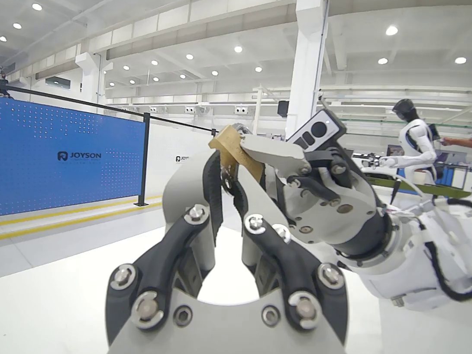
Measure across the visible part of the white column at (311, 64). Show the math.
Real size ~ 76.9 cm
Opposite edges: (294, 63), (322, 66)
Size in the image = sqrt((322 - 294)**2 + (66 - 63)**2) = 28 px
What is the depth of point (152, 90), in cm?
857.1
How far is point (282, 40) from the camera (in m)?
7.001
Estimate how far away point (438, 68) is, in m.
5.888
